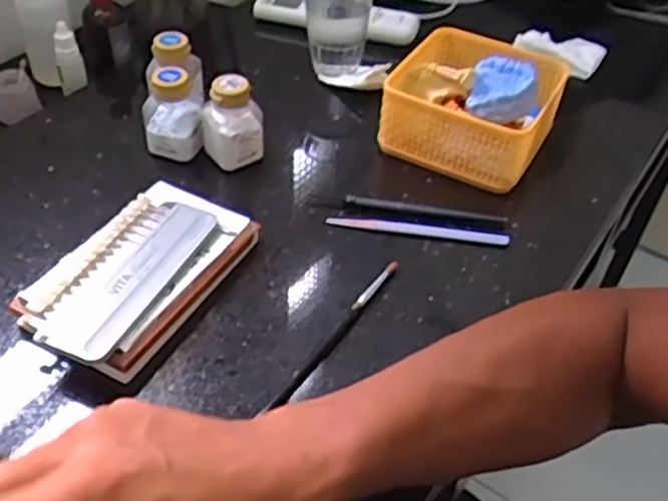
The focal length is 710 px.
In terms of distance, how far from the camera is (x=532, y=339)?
39.6 cm

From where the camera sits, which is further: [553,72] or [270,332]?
[553,72]

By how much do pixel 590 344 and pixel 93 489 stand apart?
0.27 m

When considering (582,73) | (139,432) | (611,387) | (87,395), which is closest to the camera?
(139,432)

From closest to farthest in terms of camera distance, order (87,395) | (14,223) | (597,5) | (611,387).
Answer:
(611,387), (87,395), (14,223), (597,5)

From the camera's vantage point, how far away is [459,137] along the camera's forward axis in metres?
0.59

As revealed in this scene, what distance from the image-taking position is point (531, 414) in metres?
0.39

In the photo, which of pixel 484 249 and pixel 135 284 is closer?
pixel 135 284

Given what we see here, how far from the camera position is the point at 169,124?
59.2 centimetres

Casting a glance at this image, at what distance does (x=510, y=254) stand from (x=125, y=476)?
1.163ft

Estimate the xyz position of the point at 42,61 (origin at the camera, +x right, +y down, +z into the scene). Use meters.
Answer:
(-0.286, -0.186, 0.702)

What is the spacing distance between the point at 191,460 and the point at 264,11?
59.9cm

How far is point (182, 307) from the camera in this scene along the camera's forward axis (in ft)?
1.59

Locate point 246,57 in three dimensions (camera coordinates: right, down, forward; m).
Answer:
(-0.103, -0.226, 0.835)

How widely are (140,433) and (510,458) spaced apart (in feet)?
0.67

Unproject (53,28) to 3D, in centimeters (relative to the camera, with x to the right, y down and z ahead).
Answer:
(-26.5, -21.0, 67.4)

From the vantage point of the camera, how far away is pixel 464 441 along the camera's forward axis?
0.38 meters

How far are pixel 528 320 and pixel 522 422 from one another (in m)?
0.06

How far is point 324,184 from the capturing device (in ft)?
1.97

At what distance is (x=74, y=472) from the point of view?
0.29 meters

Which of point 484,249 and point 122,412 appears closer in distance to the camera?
point 122,412

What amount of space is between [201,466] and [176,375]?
0.16m

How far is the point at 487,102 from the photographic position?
0.58 metres
